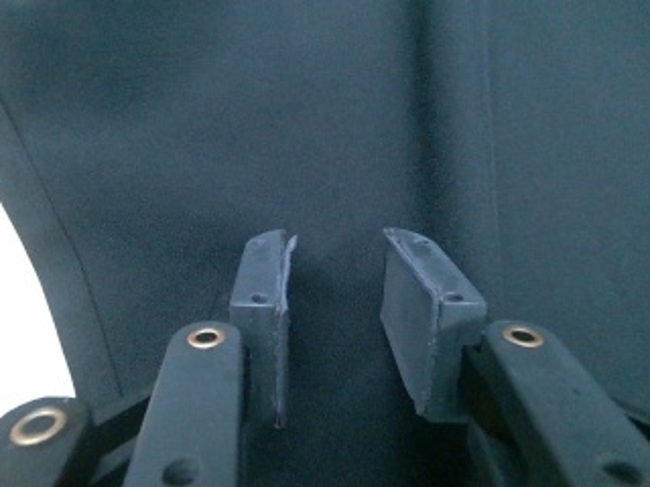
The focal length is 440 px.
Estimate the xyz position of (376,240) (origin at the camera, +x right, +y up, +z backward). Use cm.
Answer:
(1.6, 0.1, -14.2)

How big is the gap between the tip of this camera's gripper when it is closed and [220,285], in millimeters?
36

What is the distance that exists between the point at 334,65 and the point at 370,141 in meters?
0.03

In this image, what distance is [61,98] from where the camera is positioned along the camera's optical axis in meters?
0.14

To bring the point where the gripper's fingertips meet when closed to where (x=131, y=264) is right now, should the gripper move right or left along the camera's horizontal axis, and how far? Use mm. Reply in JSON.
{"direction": "left", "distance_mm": 58}

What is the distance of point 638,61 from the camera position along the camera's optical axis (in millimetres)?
175

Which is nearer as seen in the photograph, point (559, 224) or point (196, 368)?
point (196, 368)

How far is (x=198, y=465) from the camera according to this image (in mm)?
47

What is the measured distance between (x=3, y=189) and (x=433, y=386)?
0.431 feet

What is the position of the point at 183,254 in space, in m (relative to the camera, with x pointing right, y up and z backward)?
(-0.042, -0.003, -0.129)

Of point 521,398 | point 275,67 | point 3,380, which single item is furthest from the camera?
point 275,67

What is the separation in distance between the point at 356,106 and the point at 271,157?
36 mm

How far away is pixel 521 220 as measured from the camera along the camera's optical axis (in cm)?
15.6

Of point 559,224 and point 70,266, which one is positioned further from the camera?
point 559,224

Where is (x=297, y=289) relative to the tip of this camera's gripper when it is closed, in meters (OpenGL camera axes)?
(-0.009, -0.006, -0.018)

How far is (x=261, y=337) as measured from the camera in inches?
2.94

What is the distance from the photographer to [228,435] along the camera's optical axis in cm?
5.1

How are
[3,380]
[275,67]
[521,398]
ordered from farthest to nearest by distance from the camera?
[275,67] → [3,380] → [521,398]

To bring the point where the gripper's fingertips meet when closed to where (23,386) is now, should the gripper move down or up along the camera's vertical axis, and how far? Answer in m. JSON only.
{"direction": "down", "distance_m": 0.033}

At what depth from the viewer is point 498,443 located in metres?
0.07

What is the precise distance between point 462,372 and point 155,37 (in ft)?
0.47

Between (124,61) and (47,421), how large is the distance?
0.421ft

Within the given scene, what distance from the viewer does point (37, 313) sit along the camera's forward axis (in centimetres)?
11.2

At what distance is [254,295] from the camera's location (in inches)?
3.04

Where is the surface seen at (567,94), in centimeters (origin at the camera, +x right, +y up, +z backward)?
(9.0, 5.6, -17.1)

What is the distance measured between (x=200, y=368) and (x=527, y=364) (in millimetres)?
47
